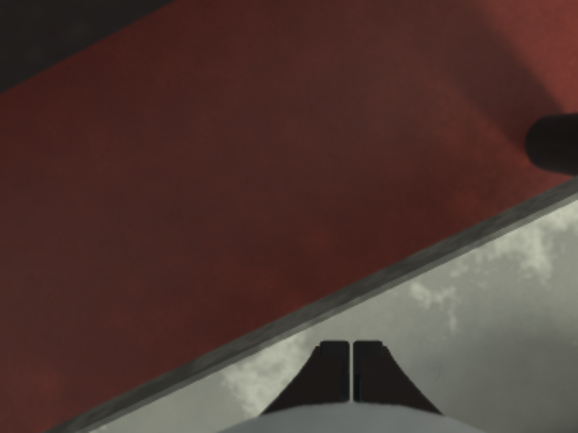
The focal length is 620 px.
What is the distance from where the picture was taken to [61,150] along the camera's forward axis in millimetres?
1038

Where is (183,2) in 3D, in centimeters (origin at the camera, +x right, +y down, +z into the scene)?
(-15.8, -32.3, 98.9)

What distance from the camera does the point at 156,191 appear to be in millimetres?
1033

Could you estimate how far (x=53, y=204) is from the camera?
1.051 metres

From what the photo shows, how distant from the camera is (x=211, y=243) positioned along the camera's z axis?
1.037m

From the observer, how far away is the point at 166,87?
1009 millimetres

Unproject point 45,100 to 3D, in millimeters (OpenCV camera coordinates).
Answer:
(-377, -178, 1029)

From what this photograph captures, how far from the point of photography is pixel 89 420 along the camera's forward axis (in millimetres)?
258

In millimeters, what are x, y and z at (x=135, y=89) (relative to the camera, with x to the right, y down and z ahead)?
(-236, -196, 1014)

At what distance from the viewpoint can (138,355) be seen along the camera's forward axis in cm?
107.5

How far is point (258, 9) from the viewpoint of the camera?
0.980 meters

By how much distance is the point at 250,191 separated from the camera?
101.9cm
